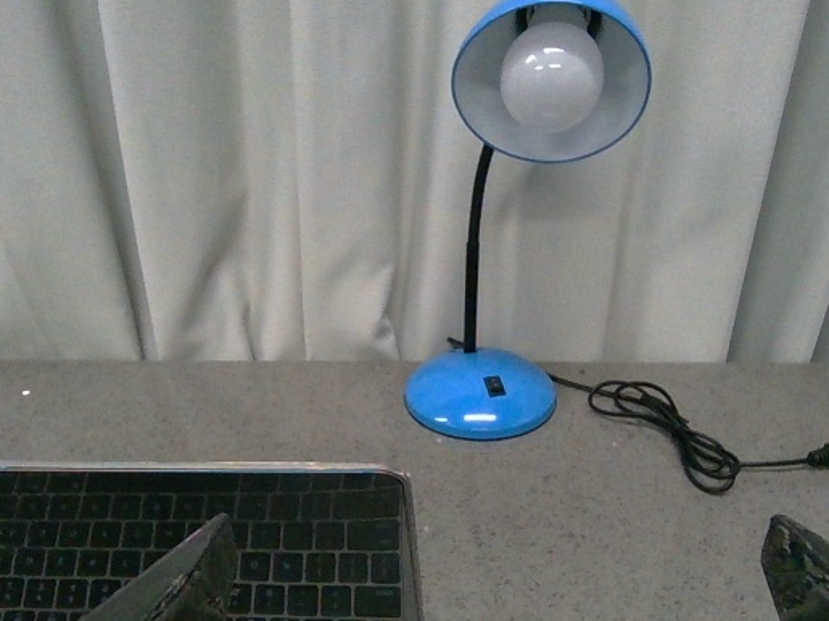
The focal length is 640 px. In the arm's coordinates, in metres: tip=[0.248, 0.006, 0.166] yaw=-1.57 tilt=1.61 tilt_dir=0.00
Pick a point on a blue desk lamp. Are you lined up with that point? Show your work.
Blue desk lamp: pixel (552, 69)
Going straight down, the gripper lands: below the image
Offset right in the image ≈ 0.061 m
Offset up in the image ≈ 0.327 m
Image right, in the arm's axes = (cos(yaw), sin(yaw)) = (cos(-1.57), sin(-1.57)) = (0.001, -1.000)
Image up, in the arm's axes = (-sin(yaw), cos(yaw)) = (1.000, 0.001)
Move = offset right × image right + offset up × image up = 0.061 × (0.001, -1.000) + 0.327 × (1.000, 0.001) = (0.327, -0.061) m
New position = tip + move = (0.248, 0.006) + (0.327, -0.061) = (0.575, -0.055) m
Distance to move = √(0.327² + (-0.061)²) = 0.333 m
Lined up (within 0.02 m)? 0.333 ≥ 0.02, so no
